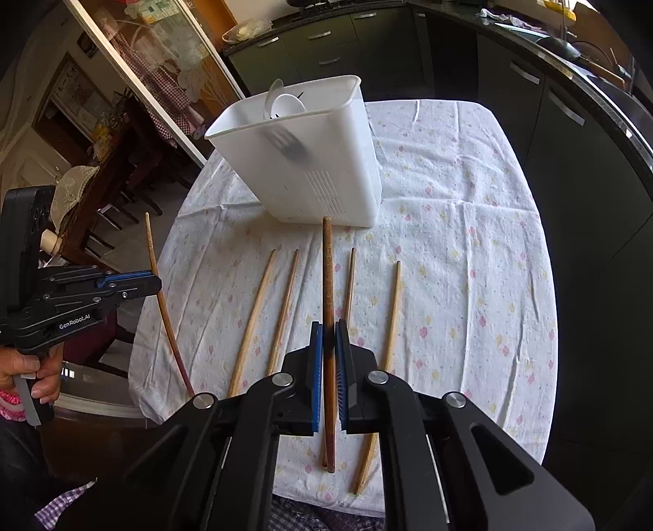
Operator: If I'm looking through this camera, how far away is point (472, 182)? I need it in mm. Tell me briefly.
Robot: Point (472, 182) sits about 261 mm away.
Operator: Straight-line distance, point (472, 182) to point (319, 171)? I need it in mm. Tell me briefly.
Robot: ~197 mm
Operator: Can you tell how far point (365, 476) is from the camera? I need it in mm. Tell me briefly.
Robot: 173 mm.
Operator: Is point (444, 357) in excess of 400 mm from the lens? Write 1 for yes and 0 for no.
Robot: 0
